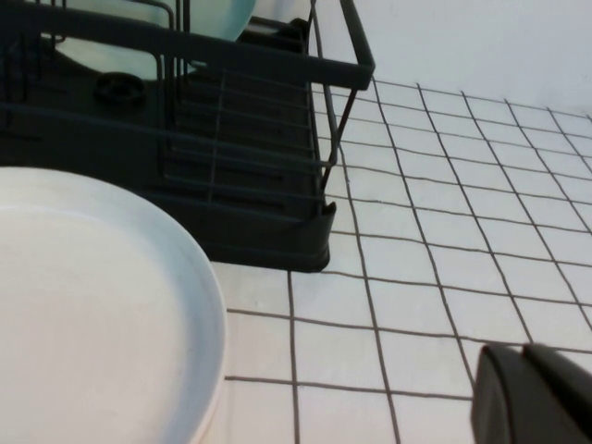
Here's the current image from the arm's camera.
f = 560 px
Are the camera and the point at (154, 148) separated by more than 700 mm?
No
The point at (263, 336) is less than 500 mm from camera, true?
Yes
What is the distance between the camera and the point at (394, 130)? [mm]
I'd say 498 mm.
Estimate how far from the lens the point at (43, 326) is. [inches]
10.7 in, roughly.
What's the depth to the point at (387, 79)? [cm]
Approximately 57.8 cm.
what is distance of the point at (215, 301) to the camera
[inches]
The camera is 10.8 in from the point at (215, 301).
